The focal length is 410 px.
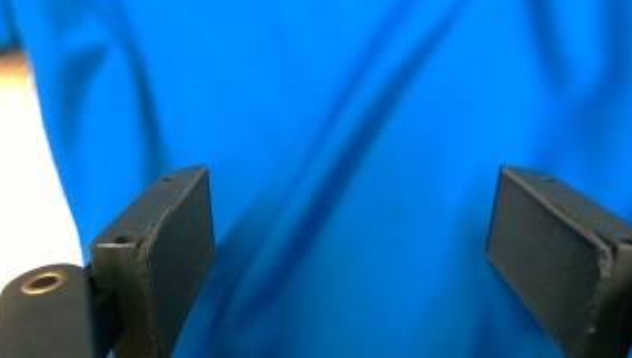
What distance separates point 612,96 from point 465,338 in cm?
9.4

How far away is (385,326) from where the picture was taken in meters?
0.104

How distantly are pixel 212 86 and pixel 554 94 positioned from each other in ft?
0.369

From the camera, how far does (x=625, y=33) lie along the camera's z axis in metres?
0.139

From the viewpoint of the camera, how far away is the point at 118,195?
0.434ft

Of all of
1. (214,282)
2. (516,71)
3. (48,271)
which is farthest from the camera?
(516,71)

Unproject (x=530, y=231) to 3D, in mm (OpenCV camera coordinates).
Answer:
(44, 11, 85)

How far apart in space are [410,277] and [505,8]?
4.03 inches

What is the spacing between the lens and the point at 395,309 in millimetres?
106

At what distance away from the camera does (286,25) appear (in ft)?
0.512

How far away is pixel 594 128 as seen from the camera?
120 millimetres

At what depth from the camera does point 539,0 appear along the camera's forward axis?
0.480ft

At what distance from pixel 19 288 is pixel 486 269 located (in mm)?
102

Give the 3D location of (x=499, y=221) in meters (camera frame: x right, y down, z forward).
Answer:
(0.043, 0.010, 0.096)

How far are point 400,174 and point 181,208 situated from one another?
0.217 feet

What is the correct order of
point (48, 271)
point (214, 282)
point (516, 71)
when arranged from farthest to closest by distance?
point (516, 71) > point (214, 282) > point (48, 271)

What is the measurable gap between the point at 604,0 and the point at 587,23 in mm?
18

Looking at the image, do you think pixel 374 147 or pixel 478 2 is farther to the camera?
pixel 478 2

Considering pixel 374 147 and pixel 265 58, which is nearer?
pixel 374 147

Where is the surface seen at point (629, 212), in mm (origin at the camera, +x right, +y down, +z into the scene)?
(86, 9, 112)

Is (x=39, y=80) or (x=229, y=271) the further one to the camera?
(x=39, y=80)

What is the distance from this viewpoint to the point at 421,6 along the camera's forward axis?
0.147 m

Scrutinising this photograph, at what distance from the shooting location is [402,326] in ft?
0.339
